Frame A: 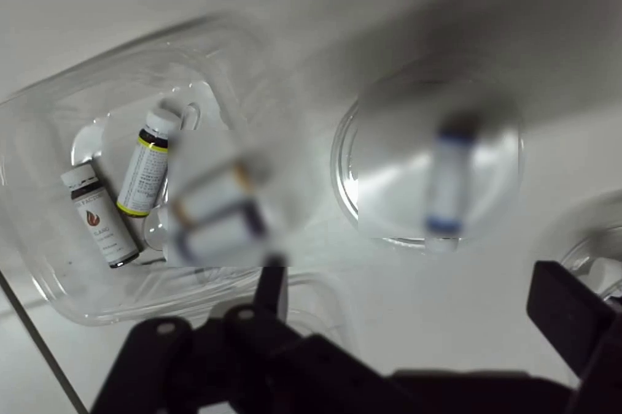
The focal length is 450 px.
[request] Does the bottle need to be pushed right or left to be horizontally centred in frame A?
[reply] Right
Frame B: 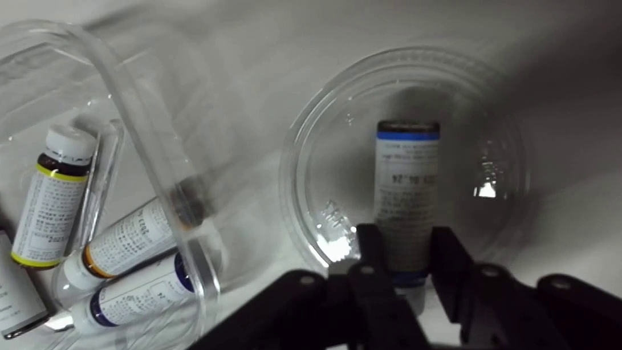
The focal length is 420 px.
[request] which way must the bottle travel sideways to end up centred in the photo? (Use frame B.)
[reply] Right
